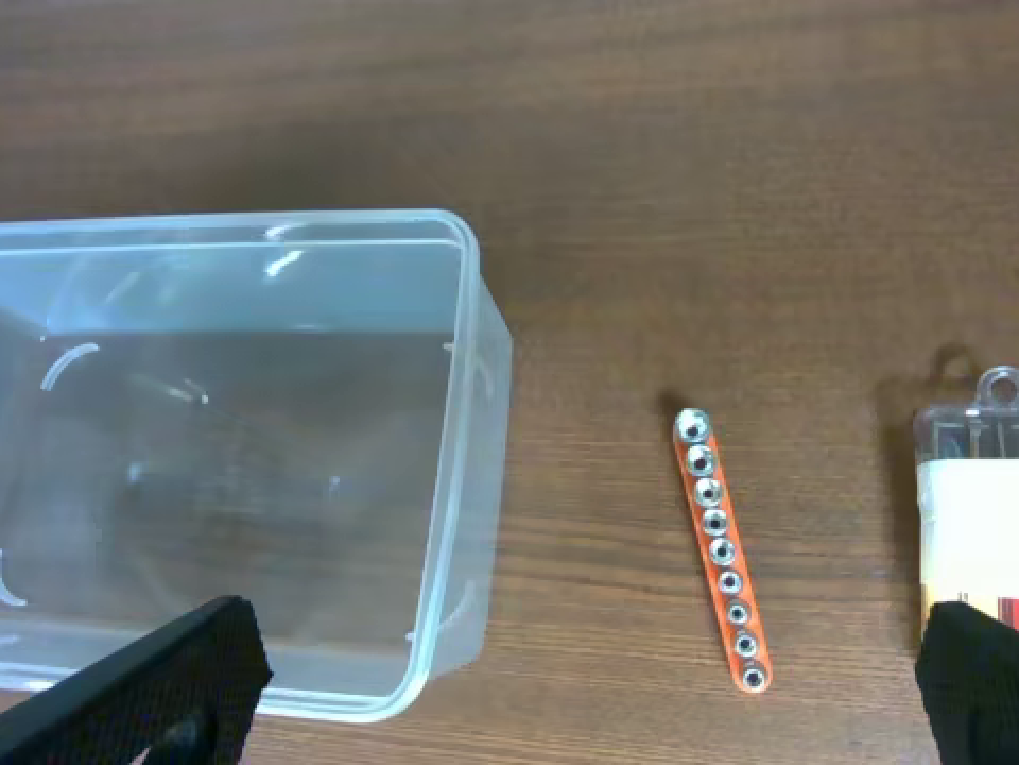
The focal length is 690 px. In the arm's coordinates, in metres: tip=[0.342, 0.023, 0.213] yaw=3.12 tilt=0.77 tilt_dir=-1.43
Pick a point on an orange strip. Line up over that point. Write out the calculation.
Orange strip: pixel (714, 570)
Spot straight below the gripper: (661, 623)
Error right in the picture ≈ 0.024 m
Error up in the picture ≈ 0.023 m
Picture right, in the arm's axes = (cos(yaw), sin(yaw)) = (cos(3.12), sin(3.12)) = (-1.000, 0.022)
Picture up, in the arm's axes = (-sin(yaw), cos(yaw)) = (-0.022, -1.000)
Move = error right × picture right + error up × picture up = 0.024 × (-1.000, 0.022) + 0.023 × (-0.022, -1.000) = (-0.025, -0.022) m
Goal = tip + move = (0.342, 0.023) + (-0.025, -0.022) = (0.317, 0.001) m
Distance to move = √((-0.025)² + (-0.022)²) = 0.033 m
Already lined up (within 0.02 m)? 0.033 ≥ 0.02, so no
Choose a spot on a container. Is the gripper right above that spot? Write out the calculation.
Container: pixel (1011, 455)
Spot straight below the gripper: (661, 623)
Error right in the picture ≈ 0.142 m
Error up in the picture ≈ 0.064 m
Picture right, in the arm's axes = (cos(yaw), sin(yaw)) = (cos(3.12), sin(3.12)) = (-1.000, 0.022)
Picture up, in the arm's axes = (-sin(yaw), cos(yaw)) = (-0.022, -1.000)
Move = error right × picture right + error up × picture up = 0.142 × (-1.000, 0.022) + 0.064 × (-0.022, -1.000) = (-0.143, -0.061) m
Goal = tip + move = (0.342, 0.023) + (-0.143, -0.061) = (0.199, -0.038) m
Distance to move = √((-0.143)² + (-0.061)²) = 0.155 m
Lined up (within 0.02 m)? 0.155 ≥ 0.02, so no
